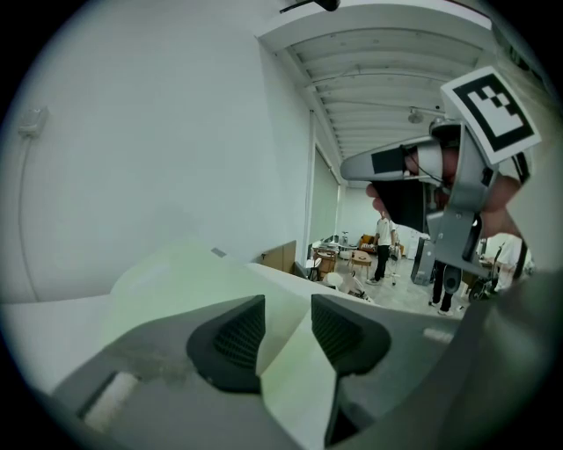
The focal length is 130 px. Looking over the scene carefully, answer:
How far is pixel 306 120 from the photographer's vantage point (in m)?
1.316

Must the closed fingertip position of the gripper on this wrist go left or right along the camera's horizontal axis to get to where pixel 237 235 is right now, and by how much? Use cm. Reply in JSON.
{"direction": "left", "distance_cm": 27.4}

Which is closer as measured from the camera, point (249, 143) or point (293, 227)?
point (249, 143)

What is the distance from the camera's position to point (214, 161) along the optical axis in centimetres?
52.1

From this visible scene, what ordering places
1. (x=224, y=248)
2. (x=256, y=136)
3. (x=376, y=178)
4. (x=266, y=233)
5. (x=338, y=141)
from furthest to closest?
(x=338, y=141) > (x=266, y=233) > (x=256, y=136) > (x=224, y=248) > (x=376, y=178)

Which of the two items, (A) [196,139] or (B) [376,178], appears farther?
(A) [196,139]

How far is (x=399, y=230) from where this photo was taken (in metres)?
4.290

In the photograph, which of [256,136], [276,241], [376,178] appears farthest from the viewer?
[276,241]

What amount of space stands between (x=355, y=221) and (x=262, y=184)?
15.526ft

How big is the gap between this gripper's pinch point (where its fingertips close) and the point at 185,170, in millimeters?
581

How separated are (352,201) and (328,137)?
3302mm

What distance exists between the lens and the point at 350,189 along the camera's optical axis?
4.678 m

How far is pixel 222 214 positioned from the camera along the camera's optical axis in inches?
23.67

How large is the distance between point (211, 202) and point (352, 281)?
5.336 ft

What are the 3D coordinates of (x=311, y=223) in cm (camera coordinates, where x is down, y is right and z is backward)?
(-8.8, 46.0, -230.5)

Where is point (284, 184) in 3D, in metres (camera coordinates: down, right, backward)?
(-0.369, -0.010, -1.059)

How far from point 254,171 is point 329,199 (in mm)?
2887

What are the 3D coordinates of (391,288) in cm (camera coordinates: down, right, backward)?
(144.3, 254.0, -251.3)

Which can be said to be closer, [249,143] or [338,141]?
[249,143]

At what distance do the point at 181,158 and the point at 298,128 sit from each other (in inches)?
47.23

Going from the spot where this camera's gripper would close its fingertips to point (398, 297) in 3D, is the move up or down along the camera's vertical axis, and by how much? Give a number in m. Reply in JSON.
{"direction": "down", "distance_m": 1.467}

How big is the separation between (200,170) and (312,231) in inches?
84.26

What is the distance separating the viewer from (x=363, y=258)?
2.588 meters

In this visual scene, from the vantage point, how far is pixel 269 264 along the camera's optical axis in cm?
92.0

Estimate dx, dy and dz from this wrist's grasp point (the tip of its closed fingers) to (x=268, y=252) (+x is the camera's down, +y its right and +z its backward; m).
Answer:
(0.113, -0.126, -0.791)

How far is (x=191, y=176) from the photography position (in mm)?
447

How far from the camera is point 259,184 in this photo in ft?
2.623
